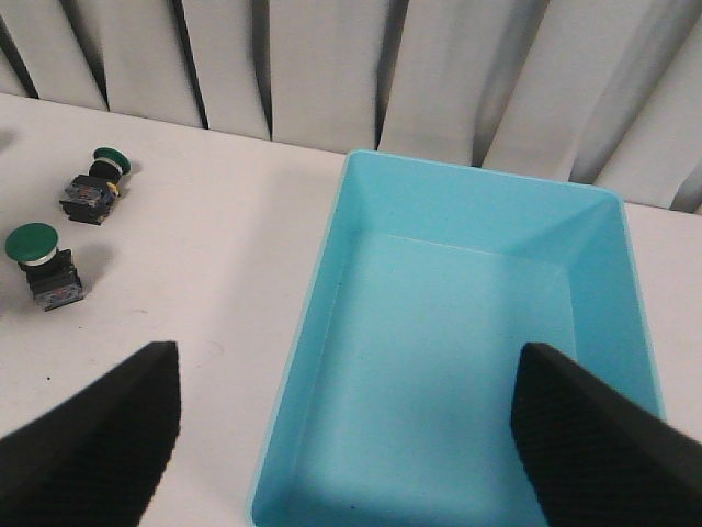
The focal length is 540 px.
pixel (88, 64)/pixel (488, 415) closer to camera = Pixel (488, 415).
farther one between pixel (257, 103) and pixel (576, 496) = Pixel (257, 103).
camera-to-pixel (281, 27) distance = 503 mm.
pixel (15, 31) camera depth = 570 mm.
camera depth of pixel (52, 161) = 590 mm.
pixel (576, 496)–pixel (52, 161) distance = 629 mm.
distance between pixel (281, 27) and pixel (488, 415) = 388 mm.
